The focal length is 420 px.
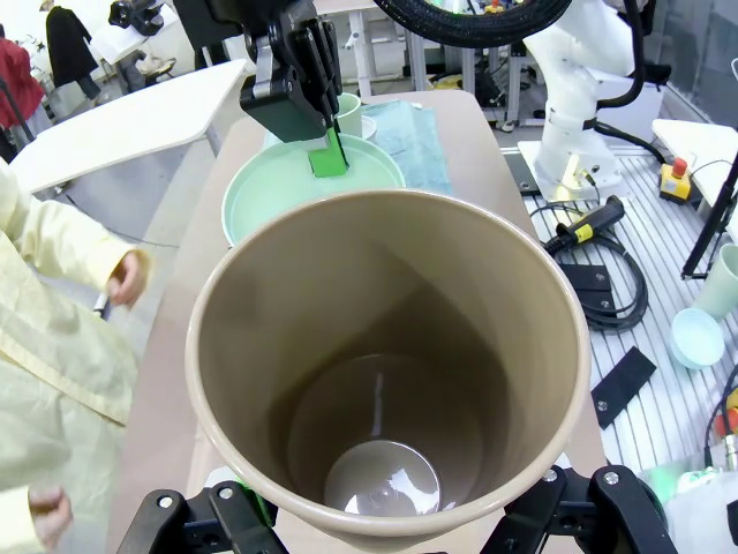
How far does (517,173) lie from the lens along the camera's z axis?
913mm

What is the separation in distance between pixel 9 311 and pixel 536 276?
56.0 centimetres

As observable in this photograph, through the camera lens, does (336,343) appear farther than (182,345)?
No

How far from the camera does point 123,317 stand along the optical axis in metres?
1.78

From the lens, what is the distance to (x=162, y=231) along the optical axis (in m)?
2.12

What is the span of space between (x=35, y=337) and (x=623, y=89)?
2.58 m

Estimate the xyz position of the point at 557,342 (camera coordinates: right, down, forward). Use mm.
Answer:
(46, 14, 95)

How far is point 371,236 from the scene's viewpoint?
12.5 cm

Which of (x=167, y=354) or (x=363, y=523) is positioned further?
(x=167, y=354)

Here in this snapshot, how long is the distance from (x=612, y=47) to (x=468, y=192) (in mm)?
398

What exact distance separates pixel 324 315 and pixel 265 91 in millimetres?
117

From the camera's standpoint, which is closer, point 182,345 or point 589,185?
point 182,345

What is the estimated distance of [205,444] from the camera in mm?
458

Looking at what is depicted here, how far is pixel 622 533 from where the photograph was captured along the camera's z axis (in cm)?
6.8

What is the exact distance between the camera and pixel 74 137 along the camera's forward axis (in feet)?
4.06

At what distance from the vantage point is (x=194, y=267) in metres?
0.65

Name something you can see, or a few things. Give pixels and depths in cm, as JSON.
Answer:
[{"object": "small pale bowl", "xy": [697, 338], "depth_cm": 54.3}]

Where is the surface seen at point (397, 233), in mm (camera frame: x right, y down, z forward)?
(9, -15, 124)
